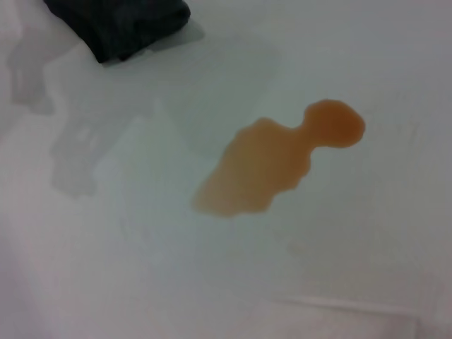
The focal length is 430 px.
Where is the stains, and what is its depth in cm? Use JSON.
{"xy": [275, 159], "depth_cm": 28.5}
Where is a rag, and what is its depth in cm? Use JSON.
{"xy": [119, 25], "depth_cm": 31.7}
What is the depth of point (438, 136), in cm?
28.3
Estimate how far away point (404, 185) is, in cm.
26.9
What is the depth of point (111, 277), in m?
0.259
